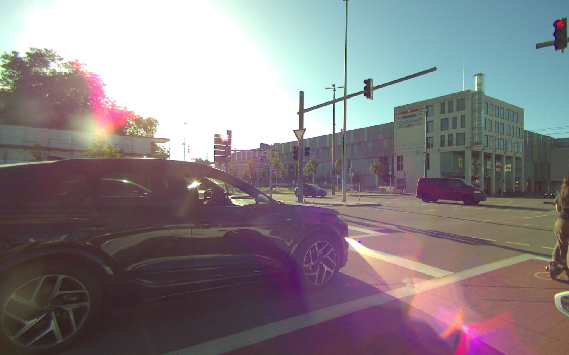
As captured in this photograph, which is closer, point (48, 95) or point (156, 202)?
point (156, 202)

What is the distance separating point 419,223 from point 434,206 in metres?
8.72

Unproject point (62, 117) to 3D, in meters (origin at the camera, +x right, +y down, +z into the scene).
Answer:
(-34.97, -9.31, 45.62)

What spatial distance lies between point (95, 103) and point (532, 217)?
56.2m

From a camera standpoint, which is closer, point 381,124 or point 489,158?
point 489,158

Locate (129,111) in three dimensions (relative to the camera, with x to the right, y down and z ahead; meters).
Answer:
(-35.11, -14.76, 65.15)

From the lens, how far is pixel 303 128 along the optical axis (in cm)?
1616

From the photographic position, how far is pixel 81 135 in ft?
135

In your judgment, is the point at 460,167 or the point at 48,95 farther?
the point at 460,167

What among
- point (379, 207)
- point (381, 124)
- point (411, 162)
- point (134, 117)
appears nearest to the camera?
point (379, 207)

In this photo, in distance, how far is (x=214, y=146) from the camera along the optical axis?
32491 millimetres

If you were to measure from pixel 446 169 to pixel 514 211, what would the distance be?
5377 centimetres

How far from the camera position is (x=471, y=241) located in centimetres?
713

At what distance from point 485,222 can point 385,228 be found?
15.1 feet

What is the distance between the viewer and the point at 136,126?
6292cm

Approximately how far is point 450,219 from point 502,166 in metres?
72.6

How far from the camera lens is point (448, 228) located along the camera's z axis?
8.94 metres

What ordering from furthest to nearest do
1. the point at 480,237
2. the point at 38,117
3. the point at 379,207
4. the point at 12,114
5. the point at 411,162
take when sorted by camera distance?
1. the point at 411,162
2. the point at 12,114
3. the point at 38,117
4. the point at 379,207
5. the point at 480,237

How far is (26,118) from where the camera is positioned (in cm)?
4674

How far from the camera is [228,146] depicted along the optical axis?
33.3 meters

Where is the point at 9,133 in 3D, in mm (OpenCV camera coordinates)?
(-35192, -5614, 37006)

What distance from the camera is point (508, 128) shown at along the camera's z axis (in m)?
70.4

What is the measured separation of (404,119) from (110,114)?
62.5 meters
